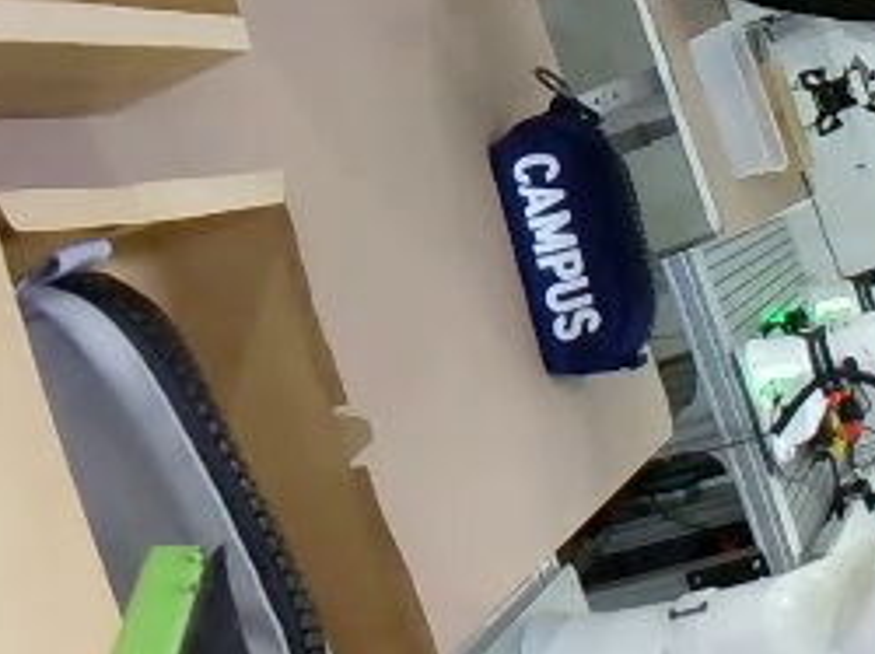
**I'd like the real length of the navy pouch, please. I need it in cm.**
~21 cm

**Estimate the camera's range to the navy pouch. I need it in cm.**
~102 cm

